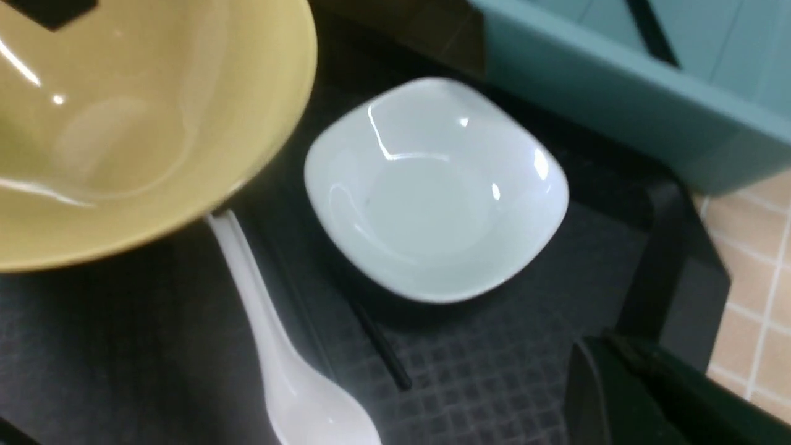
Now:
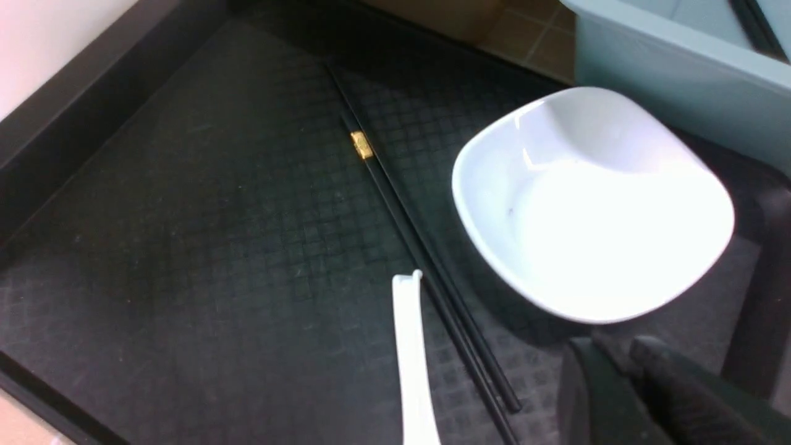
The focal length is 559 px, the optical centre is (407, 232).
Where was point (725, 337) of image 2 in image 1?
[611, 317]
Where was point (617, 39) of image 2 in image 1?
[519, 33]
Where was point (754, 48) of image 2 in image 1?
[651, 53]
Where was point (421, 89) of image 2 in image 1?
[338, 74]
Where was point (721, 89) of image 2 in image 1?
[612, 85]
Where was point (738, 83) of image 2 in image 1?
[626, 79]
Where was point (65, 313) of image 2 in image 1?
out of view
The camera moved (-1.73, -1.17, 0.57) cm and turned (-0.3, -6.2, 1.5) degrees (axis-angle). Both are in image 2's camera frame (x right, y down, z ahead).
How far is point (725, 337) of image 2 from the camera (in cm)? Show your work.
Match in image 1: (611, 317)
Lens distortion: small
With the camera's turn undone = (611, 317) rotated by (0.3, 6.2, -1.5) degrees = (685, 312)
Disparity in x = 685 - 725 = -40 px
Pixels from centre = 685 - 407 = 278 px
Depth = (focal length × move right - pixels from centre × move ahead) / disparity = (559 × (-1.73) - 278 × 0.57) / (-40) = (-967.07 - 158.46) / (-40) = -1125.53 / (-40) = 28.1 cm
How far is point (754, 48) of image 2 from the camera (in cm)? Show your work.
Match in image 1: (651, 53)
Lens distortion: small
With the camera's turn undone = (651, 53) rotated by (0.3, 6.2, -1.5) degrees = (722, 32)
Disparity in x = 722 - 754 = -32 px
Pixels from centre = 722 - 407 = 315 px
Depth = (focal length × move right - pixels from centre × move ahead) / disparity = (559 × (-1.73) - 315 × 0.57) / (-32) = (-967.07 - 179.55) / (-32) = -1146.62 / (-32) = 35.8 cm
